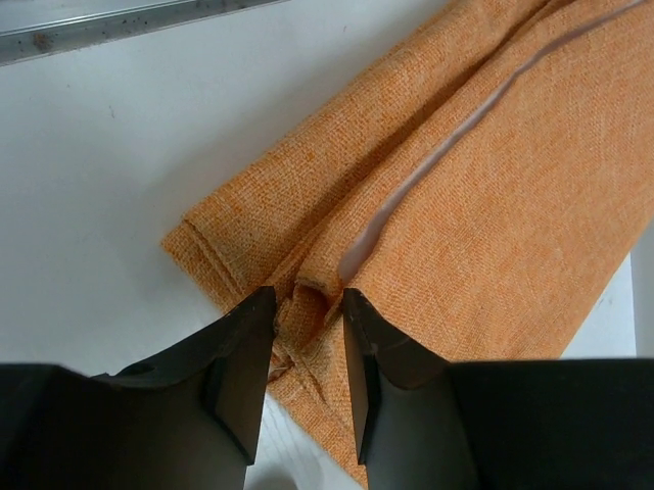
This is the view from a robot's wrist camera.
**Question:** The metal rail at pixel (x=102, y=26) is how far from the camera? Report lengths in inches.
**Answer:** 5.3 inches.

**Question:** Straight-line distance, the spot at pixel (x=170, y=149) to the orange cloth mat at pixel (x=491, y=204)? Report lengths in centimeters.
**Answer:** 16.4 centimeters.

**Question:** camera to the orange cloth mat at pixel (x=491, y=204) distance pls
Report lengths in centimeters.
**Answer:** 21.9 centimeters.

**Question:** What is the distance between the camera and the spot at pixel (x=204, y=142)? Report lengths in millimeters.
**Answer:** 157 millimeters.

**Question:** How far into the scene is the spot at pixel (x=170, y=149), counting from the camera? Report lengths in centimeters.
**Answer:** 15.0 centimeters.

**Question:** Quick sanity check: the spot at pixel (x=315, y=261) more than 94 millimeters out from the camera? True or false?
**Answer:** True.

